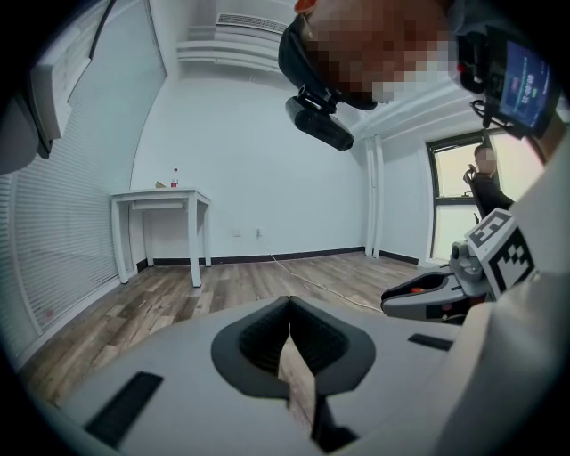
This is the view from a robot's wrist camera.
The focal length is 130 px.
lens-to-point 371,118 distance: 4.5 ft
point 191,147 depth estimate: 4.0 ft
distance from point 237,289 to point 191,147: 5.2 ft
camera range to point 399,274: 3.7 ft
